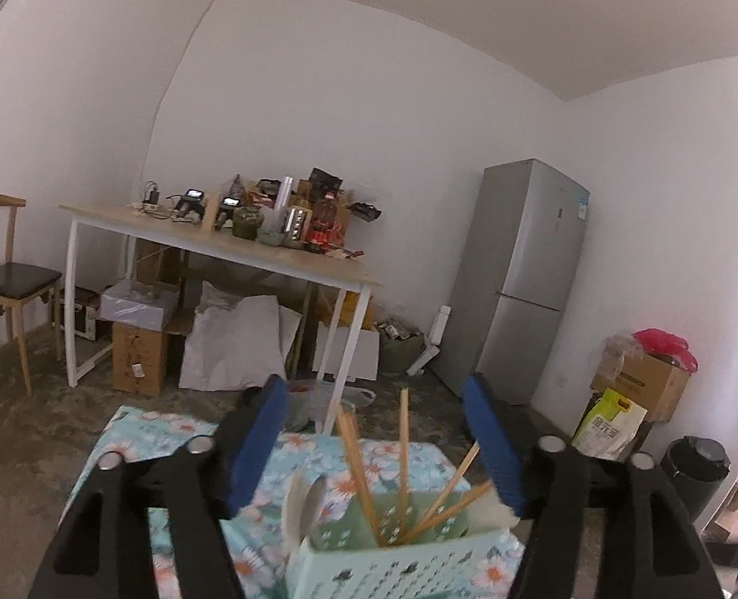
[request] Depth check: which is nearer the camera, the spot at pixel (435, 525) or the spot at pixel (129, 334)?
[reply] The spot at pixel (435, 525)
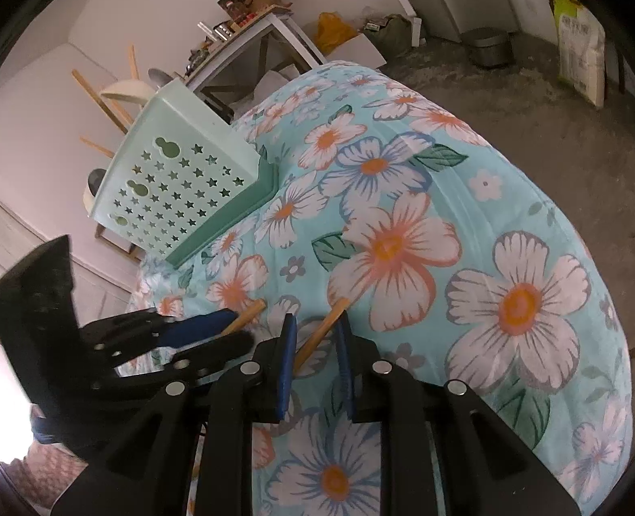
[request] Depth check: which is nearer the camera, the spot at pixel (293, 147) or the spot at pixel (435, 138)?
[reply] The spot at pixel (435, 138)
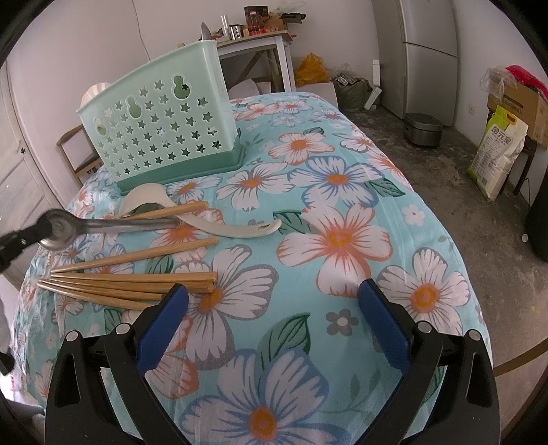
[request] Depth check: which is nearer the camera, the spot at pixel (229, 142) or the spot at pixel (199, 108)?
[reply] The spot at pixel (199, 108)
